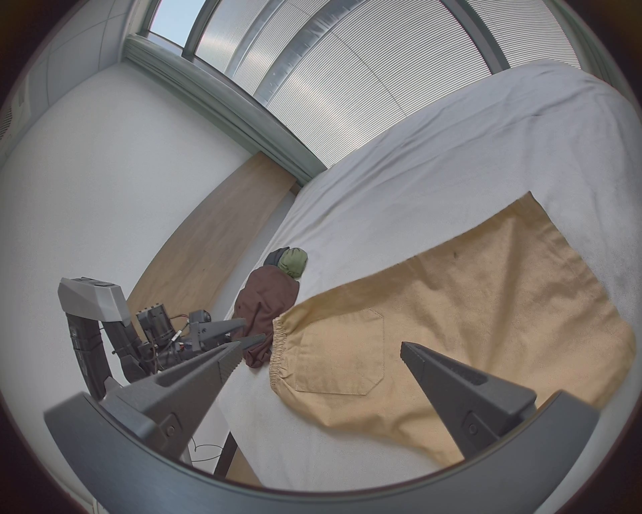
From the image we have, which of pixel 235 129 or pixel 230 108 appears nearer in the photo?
pixel 230 108

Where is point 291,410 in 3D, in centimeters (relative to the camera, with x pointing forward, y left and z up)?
(24.1, 5.1, -26.9)

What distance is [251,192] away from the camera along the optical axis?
110.4 cm

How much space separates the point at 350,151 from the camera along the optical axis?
1138mm

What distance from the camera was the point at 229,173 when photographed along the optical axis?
109.4 centimetres

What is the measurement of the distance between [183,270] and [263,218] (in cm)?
59.2

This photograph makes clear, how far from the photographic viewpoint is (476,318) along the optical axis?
148mm

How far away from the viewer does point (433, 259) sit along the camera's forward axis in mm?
211

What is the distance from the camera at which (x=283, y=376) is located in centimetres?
24.7

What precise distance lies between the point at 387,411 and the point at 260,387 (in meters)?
0.323

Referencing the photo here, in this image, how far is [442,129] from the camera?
407 mm

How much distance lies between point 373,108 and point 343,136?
283mm

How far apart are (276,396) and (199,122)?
1.755 m

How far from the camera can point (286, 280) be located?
1.717 feet

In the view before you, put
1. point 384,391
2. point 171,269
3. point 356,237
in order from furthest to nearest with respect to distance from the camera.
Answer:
1. point 171,269
2. point 356,237
3. point 384,391

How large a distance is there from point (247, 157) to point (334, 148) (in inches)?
27.49

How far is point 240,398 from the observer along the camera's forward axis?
34.6cm

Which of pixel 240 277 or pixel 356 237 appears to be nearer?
pixel 356 237

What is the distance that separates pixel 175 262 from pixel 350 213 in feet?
2.893

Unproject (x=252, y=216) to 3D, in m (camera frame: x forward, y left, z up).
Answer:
(1.067, 0.441, 0.264)

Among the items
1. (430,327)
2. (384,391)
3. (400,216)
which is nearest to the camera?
(384,391)

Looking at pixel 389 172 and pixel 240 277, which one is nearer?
pixel 389 172

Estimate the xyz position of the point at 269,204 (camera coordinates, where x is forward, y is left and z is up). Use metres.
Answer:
(1.163, 0.362, 0.370)
